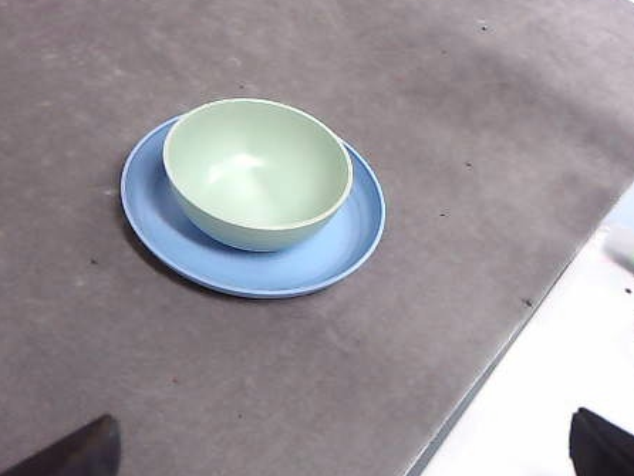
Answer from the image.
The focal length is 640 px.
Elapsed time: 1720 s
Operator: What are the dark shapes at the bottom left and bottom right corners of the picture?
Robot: Probably the gripper's fingers
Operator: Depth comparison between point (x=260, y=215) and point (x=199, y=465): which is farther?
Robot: point (x=260, y=215)
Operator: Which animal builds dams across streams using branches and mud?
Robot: Beavers build dams across streams using branches and mud.
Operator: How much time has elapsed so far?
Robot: The elapsed time is 1720 seconds.
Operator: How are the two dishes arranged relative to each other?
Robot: The pale green bowl is sitting on the blue plate.
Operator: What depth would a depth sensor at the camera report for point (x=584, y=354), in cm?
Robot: 48.3cm
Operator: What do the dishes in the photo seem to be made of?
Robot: They seem to be made of smooth plastic.
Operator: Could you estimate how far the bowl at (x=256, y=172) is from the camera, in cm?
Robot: 53.5cm
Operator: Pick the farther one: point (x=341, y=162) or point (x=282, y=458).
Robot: point (x=341, y=162)
